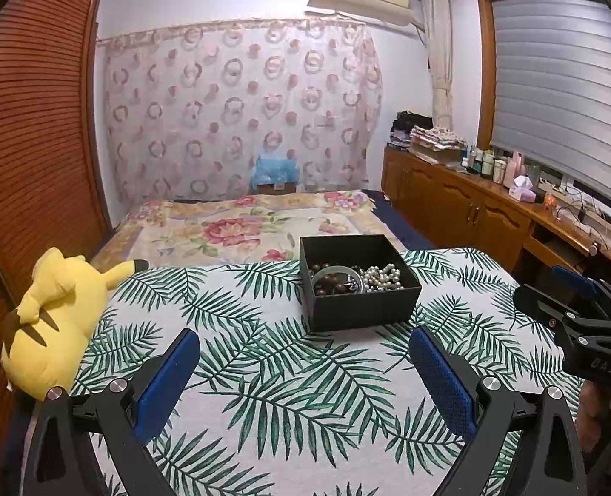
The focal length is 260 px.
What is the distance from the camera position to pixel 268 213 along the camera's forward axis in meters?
1.303

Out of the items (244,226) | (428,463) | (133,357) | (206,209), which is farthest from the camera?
(206,209)

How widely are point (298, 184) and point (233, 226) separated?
1.120 meters

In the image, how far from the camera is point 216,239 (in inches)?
41.92

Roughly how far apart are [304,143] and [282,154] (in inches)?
7.77

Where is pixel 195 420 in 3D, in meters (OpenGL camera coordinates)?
(-0.101, -0.157, -0.186)

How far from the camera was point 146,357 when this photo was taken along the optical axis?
0.781 feet

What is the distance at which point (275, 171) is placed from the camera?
79.83 inches

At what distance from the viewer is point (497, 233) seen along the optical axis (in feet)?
3.705

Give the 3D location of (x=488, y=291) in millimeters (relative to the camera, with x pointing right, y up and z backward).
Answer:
(303, -70, -352)

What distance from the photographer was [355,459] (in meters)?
0.163

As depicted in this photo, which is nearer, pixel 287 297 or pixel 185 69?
pixel 287 297

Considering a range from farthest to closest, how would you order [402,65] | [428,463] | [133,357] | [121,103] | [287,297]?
[402,65] > [121,103] > [287,297] > [133,357] > [428,463]

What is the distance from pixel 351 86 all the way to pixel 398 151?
26.42 inches

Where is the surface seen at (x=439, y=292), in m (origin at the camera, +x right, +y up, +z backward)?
(0.203, -0.065, -0.354)

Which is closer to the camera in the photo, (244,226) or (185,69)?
(244,226)

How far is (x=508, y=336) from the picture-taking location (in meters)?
0.268

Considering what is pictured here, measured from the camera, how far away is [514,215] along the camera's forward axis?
39.52 inches

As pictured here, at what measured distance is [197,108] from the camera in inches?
66.68

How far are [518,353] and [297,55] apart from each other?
2.208 metres

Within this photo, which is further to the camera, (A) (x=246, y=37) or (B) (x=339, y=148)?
(B) (x=339, y=148)

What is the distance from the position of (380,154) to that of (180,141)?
5.627 feet

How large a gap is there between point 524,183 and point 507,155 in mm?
591
